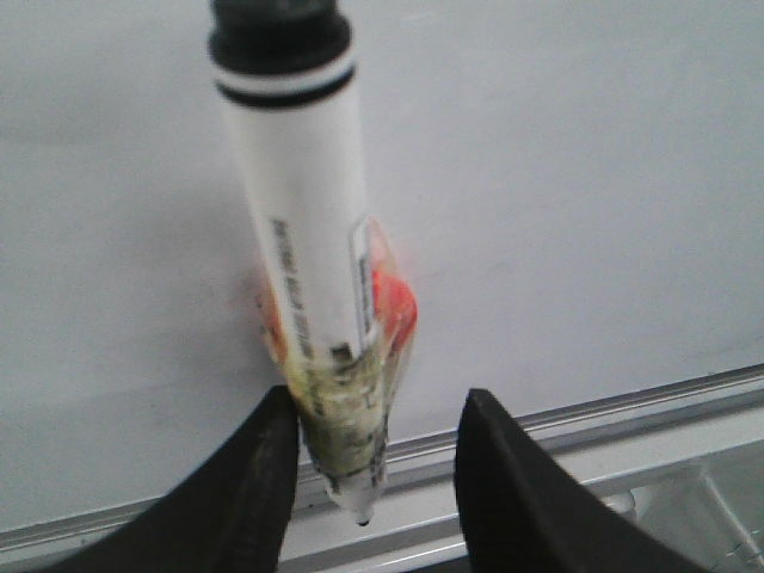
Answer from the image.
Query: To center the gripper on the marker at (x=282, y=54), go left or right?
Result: Left
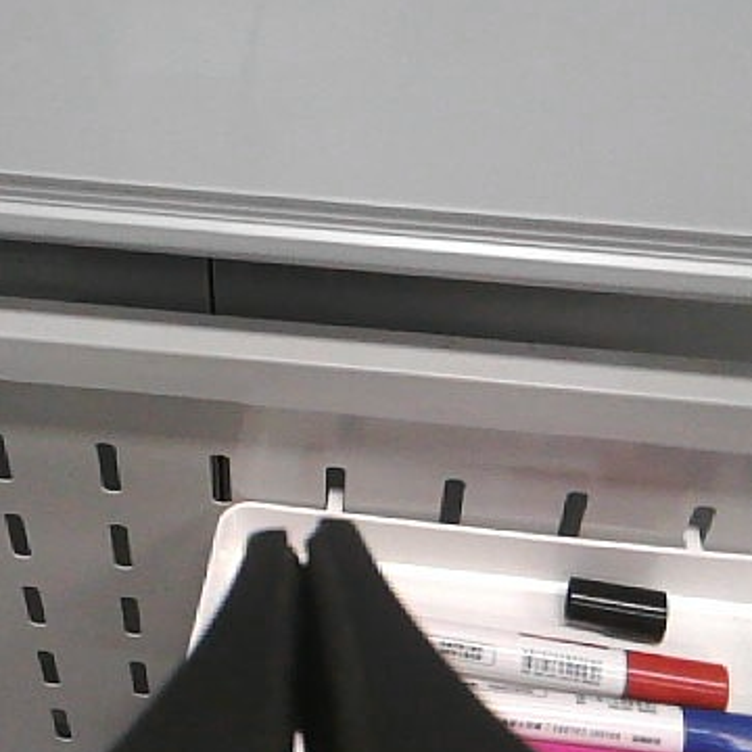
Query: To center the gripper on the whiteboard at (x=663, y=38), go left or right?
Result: Right
